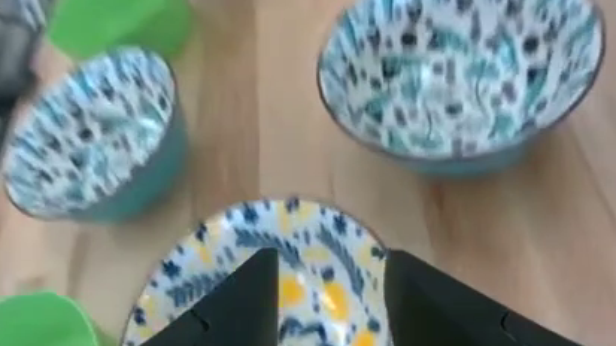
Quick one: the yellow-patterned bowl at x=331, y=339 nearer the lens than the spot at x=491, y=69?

yes

